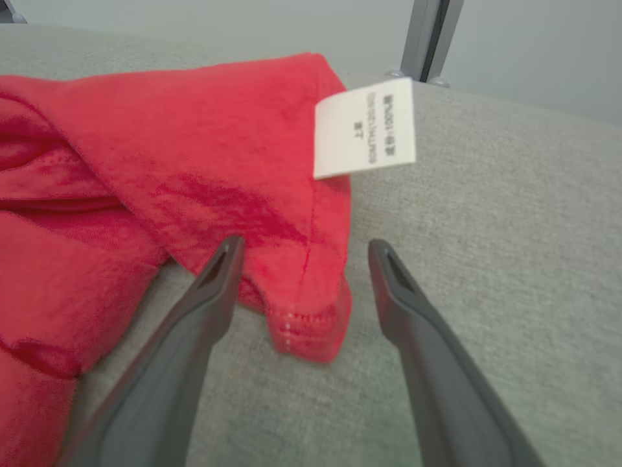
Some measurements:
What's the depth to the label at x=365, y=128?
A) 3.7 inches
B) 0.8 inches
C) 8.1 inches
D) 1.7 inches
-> A
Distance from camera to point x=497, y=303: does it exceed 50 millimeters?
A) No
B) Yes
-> B
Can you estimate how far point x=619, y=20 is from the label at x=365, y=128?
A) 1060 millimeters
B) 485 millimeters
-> B
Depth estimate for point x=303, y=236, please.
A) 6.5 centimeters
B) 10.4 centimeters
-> B
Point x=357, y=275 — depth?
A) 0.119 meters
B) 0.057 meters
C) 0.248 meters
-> A
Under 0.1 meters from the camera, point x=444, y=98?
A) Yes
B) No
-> B
